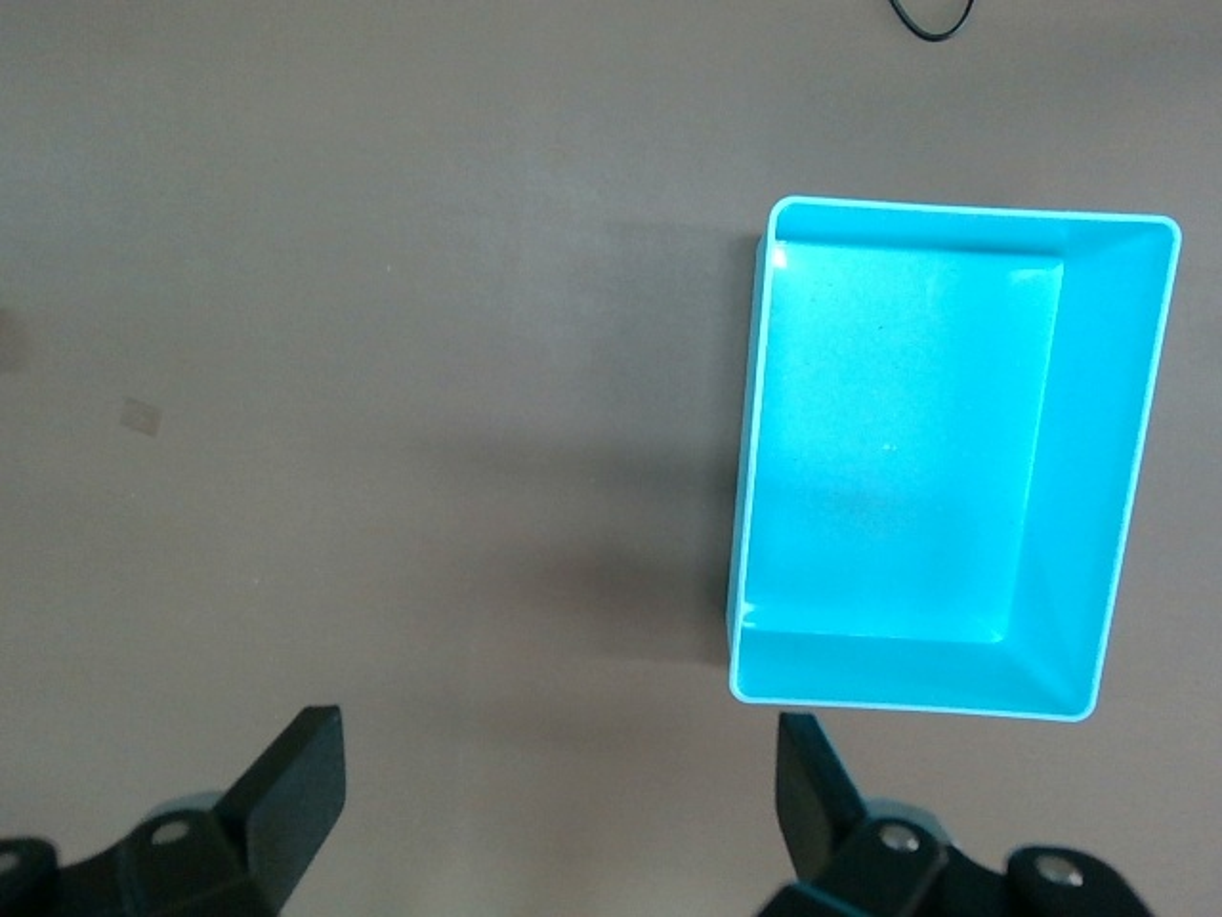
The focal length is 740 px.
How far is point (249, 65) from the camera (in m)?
0.519
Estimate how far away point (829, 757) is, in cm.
12.8
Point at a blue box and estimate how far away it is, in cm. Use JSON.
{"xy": [957, 358], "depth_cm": 53.9}
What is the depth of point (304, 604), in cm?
58.8
